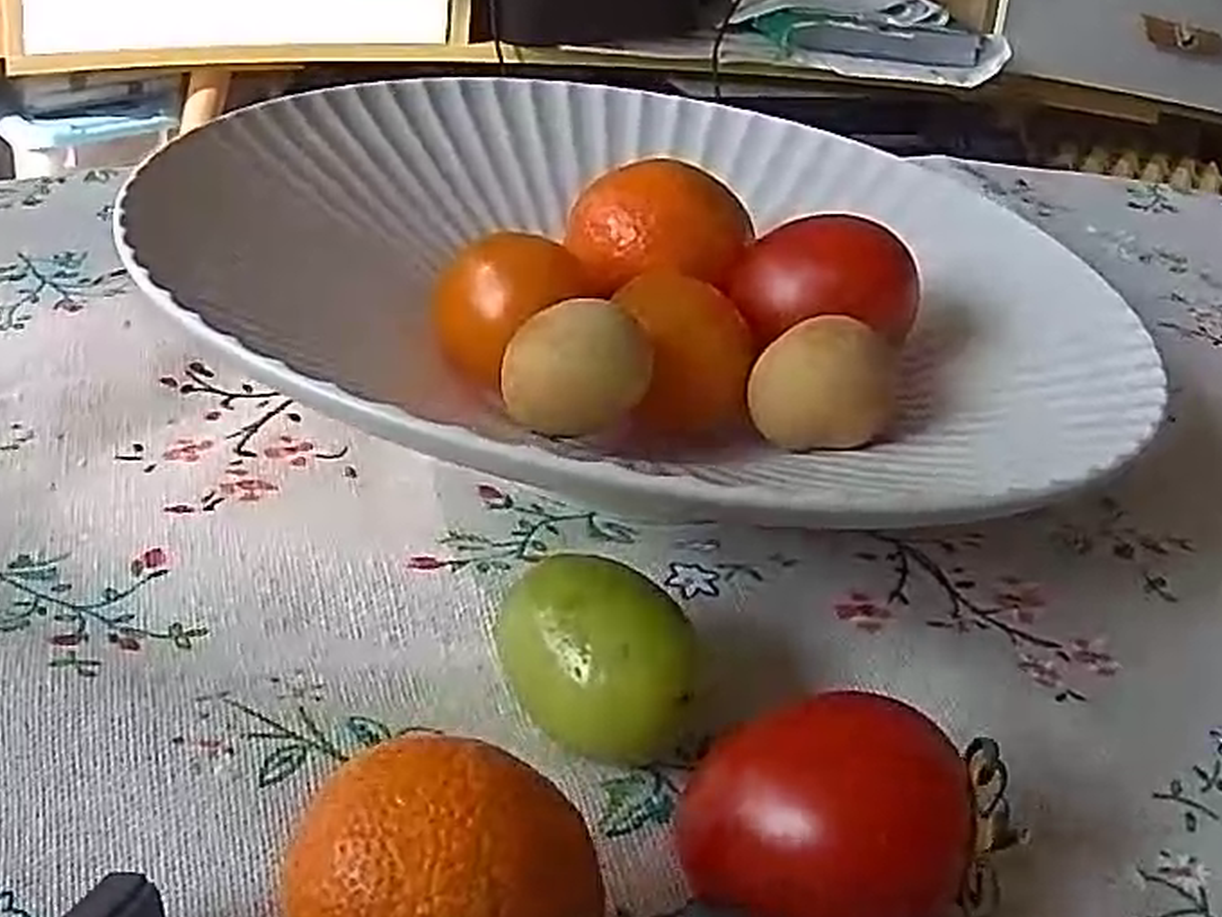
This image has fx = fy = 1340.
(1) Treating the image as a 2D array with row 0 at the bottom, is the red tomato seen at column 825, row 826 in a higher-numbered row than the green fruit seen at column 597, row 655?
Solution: no
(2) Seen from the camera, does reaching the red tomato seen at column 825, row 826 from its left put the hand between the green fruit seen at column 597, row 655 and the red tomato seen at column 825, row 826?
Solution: yes
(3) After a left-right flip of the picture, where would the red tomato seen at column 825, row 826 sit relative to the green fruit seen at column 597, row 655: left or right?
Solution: left
